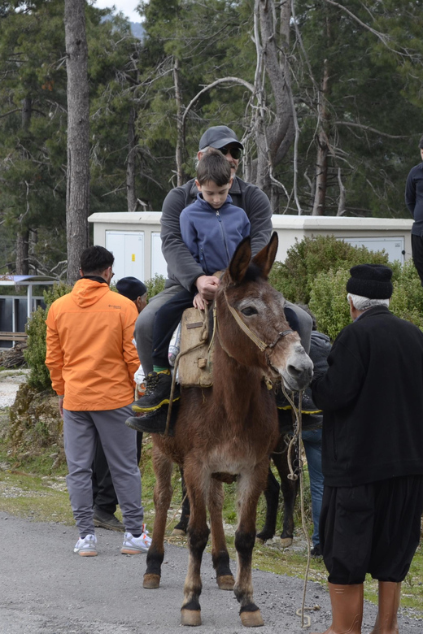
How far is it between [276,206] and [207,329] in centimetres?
2511

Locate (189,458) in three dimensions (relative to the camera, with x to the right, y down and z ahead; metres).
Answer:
(-0.15, 0.93, 10.37)

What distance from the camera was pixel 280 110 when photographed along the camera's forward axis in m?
30.7

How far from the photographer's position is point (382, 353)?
28.6 ft

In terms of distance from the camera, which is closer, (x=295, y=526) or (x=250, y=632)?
(x=250, y=632)

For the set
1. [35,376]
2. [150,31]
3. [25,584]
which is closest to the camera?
[25,584]

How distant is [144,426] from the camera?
11.0 meters

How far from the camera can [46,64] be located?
2181 inches

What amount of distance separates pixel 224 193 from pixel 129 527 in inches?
172

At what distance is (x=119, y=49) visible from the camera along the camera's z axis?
5759 cm

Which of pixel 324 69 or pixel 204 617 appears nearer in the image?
pixel 204 617

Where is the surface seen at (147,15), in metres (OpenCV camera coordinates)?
(-2.30, -10.86, 56.91)

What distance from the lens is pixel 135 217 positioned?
36187 millimetres

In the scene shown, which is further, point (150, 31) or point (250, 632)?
point (150, 31)

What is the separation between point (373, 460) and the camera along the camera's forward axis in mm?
8680

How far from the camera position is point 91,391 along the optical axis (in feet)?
44.3

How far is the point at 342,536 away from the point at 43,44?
50298 millimetres

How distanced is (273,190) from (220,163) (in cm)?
2524

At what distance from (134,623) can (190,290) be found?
88.3 inches

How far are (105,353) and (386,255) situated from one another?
13693mm

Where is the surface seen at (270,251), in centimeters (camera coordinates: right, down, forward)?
(36, -40, 976)

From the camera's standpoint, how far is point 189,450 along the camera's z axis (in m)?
10.5

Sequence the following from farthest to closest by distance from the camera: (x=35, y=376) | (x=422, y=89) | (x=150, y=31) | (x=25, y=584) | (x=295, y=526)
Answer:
(x=150, y=31) > (x=422, y=89) > (x=35, y=376) > (x=295, y=526) > (x=25, y=584)
